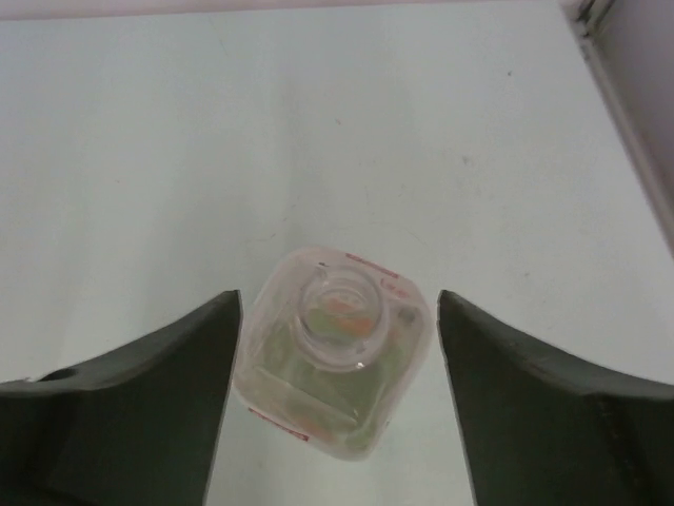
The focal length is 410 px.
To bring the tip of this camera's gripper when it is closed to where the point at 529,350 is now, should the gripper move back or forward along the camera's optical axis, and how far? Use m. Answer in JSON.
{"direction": "back", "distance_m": 0.059}

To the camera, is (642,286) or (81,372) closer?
(81,372)

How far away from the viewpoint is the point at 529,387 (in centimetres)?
7.4

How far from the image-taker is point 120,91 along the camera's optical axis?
442 mm

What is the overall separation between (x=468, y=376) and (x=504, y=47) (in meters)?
0.49

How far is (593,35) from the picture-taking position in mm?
505

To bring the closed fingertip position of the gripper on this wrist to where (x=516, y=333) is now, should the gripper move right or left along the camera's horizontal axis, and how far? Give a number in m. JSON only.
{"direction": "right", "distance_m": 0.045}

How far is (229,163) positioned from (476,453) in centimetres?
36.6

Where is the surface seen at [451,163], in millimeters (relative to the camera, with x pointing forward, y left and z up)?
(415, -111, 92)

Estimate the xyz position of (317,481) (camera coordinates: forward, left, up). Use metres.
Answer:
(0.300, 0.018, -0.165)

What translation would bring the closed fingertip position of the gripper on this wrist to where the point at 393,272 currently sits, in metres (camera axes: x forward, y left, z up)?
(0.217, -0.047, 0.002)

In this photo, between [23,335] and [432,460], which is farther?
[23,335]

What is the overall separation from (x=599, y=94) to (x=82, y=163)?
1.833 feet

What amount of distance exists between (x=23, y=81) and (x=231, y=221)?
29.7 centimetres

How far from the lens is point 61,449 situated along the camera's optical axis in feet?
0.18

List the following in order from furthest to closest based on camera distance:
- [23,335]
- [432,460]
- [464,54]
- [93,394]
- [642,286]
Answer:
[464,54], [642,286], [23,335], [432,460], [93,394]

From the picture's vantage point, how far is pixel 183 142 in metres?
0.42

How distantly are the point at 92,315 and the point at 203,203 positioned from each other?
5.33 inches

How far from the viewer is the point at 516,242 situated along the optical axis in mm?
383

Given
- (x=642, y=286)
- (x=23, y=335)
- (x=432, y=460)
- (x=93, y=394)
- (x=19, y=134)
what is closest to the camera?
(x=93, y=394)

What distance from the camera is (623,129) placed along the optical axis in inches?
17.48

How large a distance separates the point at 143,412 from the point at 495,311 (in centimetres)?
32.8

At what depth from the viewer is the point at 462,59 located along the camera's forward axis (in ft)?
1.55

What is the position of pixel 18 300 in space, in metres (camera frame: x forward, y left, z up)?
(0.348, 0.276, -0.039)

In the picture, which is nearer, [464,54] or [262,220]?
[262,220]

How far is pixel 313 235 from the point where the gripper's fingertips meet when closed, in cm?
23.4

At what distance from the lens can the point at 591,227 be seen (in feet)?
1.28
